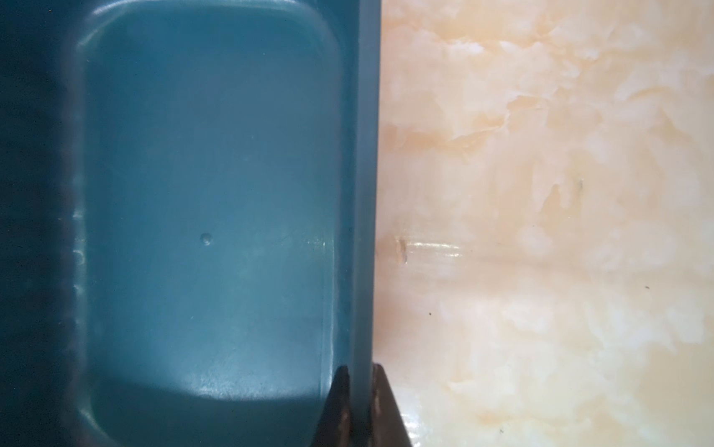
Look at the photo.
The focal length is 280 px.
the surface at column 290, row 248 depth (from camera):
5.4 in
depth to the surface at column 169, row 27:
5.3 in
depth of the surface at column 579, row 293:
5.4 in
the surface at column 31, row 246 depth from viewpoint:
4.9 in
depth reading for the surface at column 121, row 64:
5.3 in
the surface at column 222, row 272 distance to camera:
5.4 in
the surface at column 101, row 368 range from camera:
5.6 in
